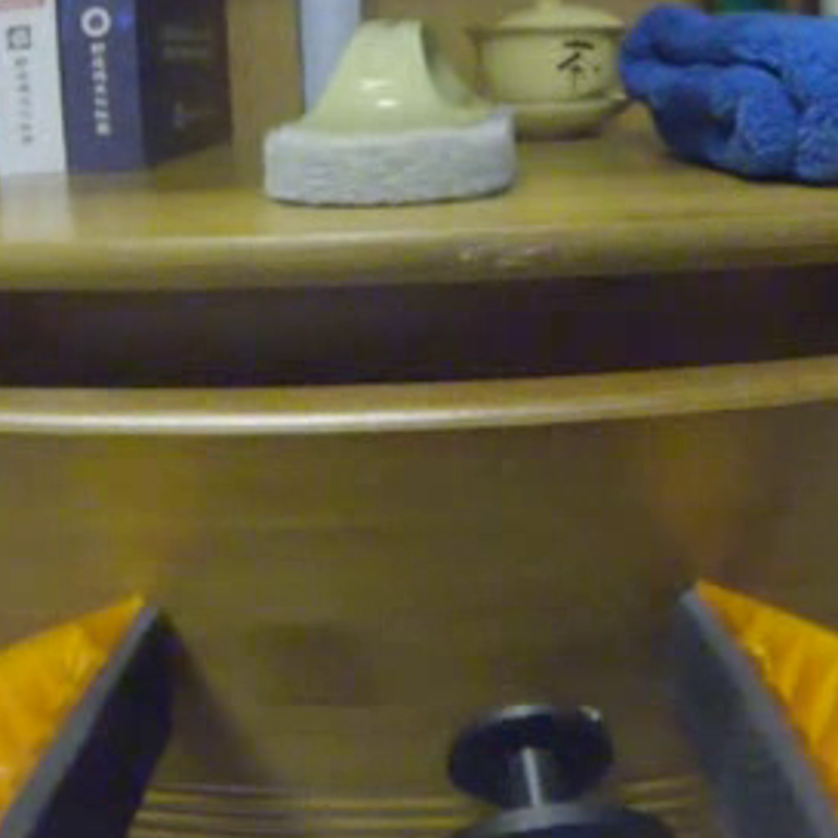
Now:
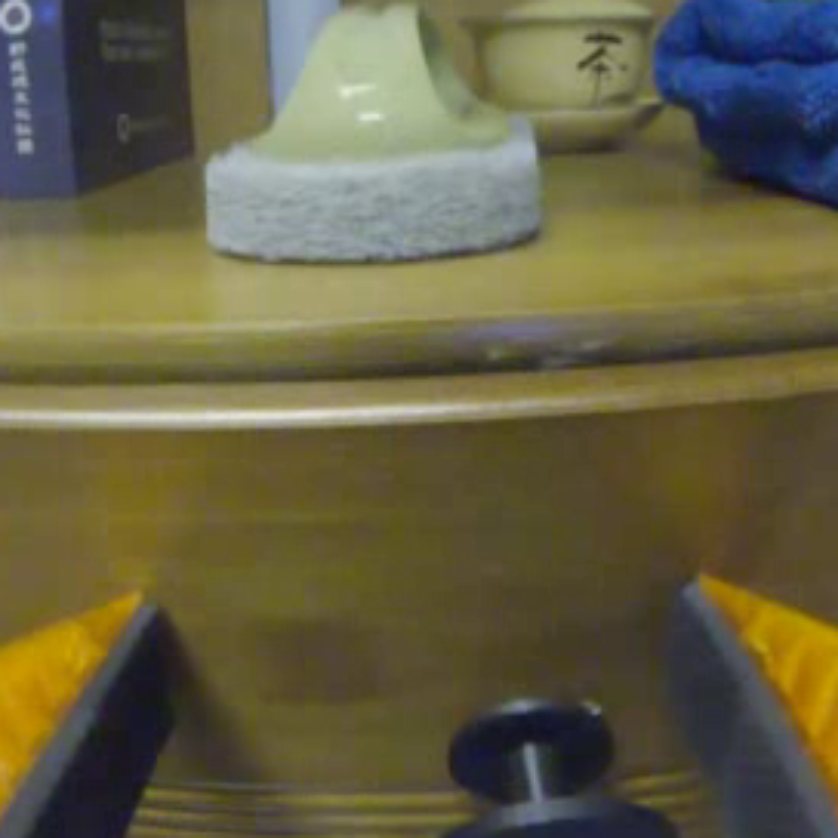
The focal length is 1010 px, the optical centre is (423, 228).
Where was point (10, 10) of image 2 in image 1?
[92, 17]
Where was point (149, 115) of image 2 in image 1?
[200, 105]
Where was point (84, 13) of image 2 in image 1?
[150, 20]
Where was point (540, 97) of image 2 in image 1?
[526, 92]
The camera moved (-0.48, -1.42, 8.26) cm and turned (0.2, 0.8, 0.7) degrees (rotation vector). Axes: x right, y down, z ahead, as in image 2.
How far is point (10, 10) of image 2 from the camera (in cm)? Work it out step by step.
Same point in image 1: (92, 17)
Lens distortion: too large to triangulate
Depth by eye ≈ 32.0 cm
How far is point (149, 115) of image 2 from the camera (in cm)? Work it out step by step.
Same point in image 1: (200, 105)
Lens distortion: too large to triangulate
Depth by eye ≈ 41.7 cm
